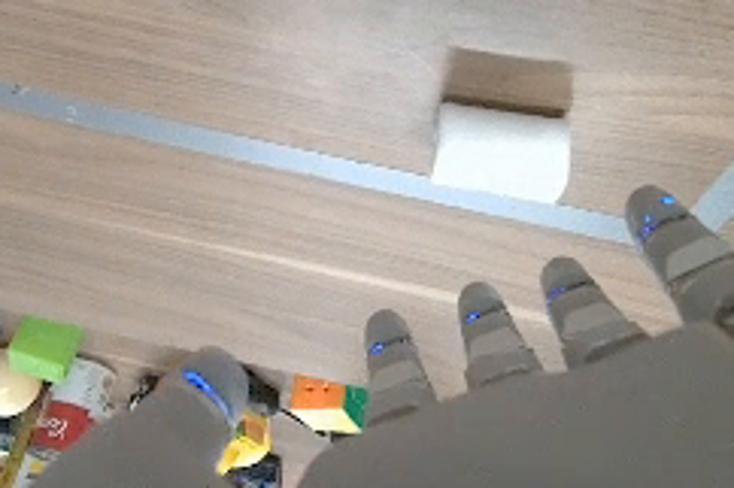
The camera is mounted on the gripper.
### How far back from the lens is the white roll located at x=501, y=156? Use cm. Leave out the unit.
27.2

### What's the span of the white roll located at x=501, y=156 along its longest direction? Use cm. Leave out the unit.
5.3

